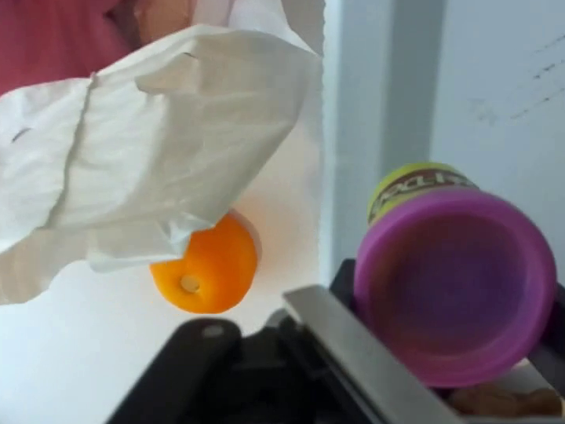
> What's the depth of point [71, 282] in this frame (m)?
0.490 metres.
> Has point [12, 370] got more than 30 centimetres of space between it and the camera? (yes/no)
Yes.
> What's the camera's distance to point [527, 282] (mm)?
131 millimetres.
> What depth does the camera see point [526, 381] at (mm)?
248 millimetres.
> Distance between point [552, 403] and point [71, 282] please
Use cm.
38.4 centimetres.
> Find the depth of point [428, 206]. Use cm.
12.9 centimetres.
